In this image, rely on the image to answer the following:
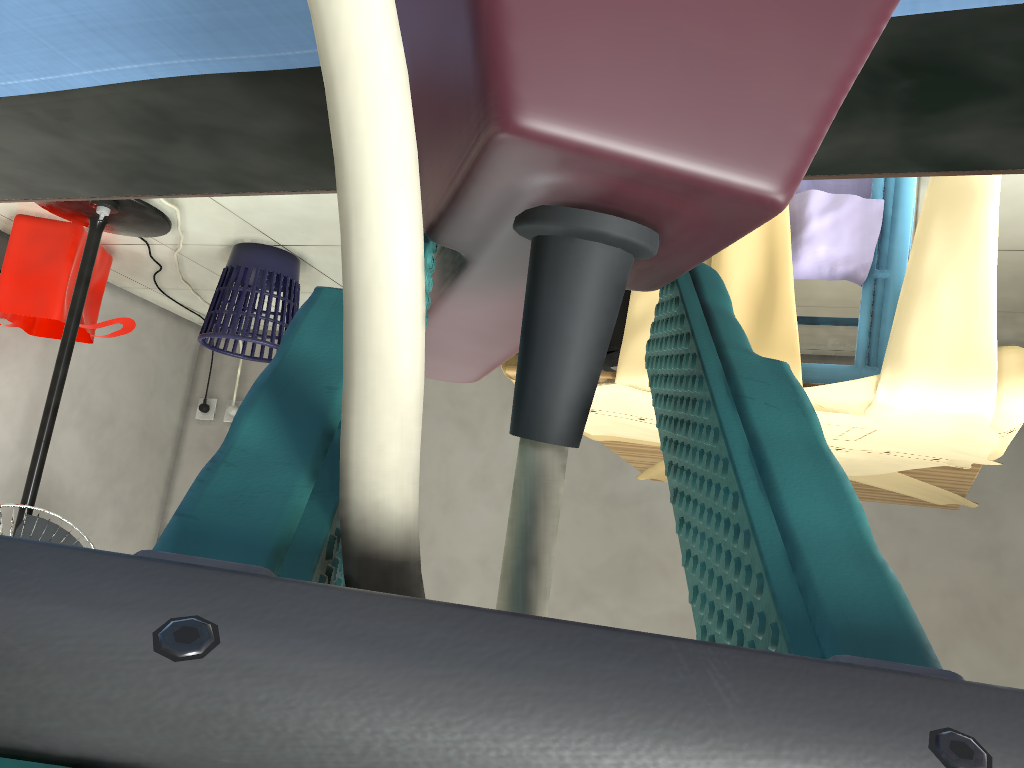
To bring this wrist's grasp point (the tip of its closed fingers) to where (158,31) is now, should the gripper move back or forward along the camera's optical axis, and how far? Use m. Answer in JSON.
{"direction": "forward", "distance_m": 0.123}

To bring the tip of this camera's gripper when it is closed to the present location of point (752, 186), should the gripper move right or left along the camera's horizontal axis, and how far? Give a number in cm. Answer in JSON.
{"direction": "right", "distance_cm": 2.9}

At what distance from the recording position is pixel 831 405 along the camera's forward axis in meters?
1.527

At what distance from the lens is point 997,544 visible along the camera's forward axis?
2.643 meters

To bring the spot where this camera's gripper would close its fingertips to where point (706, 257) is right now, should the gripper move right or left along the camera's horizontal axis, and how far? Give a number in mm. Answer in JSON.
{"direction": "right", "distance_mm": 27}

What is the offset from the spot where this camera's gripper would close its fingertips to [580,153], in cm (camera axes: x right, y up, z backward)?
(0.3, 1.3, 6.8)

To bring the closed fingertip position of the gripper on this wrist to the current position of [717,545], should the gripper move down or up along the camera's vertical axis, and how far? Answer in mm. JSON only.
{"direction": "down", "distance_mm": 41}

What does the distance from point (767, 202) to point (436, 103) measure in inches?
2.22

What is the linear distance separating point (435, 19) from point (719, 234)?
2.25 inches

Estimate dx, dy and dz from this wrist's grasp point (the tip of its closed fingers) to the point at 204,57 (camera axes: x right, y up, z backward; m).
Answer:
(-0.115, 0.095, -0.136)

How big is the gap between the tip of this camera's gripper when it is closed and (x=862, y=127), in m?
0.178

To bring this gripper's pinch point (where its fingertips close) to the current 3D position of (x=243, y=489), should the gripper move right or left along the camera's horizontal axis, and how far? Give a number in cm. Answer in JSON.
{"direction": "left", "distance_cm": 3.6}

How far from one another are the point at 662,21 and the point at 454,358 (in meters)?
0.141

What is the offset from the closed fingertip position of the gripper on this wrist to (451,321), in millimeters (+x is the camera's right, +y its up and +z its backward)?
(-21, -5, -25)

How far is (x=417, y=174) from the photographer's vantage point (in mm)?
97

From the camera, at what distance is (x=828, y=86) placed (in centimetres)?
14.7

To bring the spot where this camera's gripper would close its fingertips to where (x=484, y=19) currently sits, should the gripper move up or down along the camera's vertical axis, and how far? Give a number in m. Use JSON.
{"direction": "up", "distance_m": 0.031}

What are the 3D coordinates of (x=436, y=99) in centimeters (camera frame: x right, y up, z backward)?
(-1.2, 4.7, -16.1)

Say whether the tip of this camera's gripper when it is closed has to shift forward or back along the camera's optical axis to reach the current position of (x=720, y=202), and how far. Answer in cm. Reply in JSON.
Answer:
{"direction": "back", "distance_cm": 5.9}

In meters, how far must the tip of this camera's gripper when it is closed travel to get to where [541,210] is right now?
0.052
